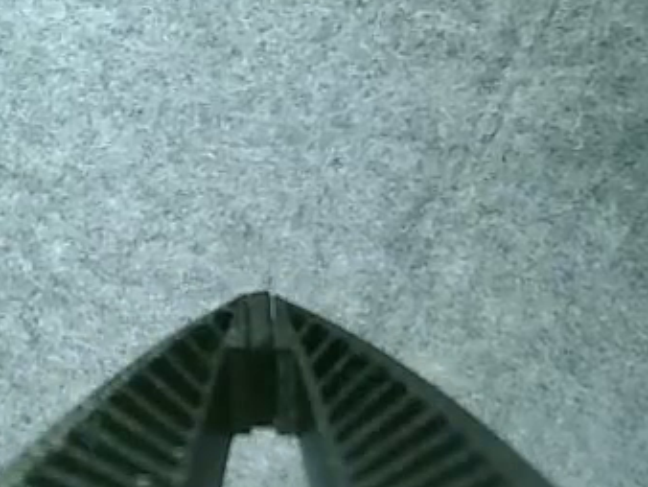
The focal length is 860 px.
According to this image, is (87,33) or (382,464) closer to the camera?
(382,464)

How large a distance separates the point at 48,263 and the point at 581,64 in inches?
6.91

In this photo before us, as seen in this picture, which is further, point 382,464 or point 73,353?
point 73,353

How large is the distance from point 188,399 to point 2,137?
19.4 centimetres

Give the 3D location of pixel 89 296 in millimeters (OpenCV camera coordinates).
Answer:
(-75, 17, 279)

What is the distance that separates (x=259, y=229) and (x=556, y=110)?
95 mm

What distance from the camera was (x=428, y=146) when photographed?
0.25 meters

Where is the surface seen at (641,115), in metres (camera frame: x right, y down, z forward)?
(0.089, -0.036, 0.240)

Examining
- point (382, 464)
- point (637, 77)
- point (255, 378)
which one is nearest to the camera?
point (382, 464)

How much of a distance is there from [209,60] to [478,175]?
8.9 centimetres

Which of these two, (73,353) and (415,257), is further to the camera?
(73,353)

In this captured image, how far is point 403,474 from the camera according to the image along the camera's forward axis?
0.320 ft

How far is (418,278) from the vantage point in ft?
0.84

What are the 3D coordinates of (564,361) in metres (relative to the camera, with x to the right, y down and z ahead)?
(0.068, 0.033, 0.249)

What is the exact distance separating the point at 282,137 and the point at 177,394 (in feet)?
0.51

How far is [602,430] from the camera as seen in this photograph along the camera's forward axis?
0.25 m

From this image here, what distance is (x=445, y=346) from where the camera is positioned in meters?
0.26

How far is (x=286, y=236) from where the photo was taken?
264 millimetres

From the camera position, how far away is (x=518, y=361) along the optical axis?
0.25 metres

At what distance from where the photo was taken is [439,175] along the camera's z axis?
0.25 m

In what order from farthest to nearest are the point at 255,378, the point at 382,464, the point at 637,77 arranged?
1. the point at 637,77
2. the point at 255,378
3. the point at 382,464

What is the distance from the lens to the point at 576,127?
244 millimetres

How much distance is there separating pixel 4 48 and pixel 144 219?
7.2 centimetres
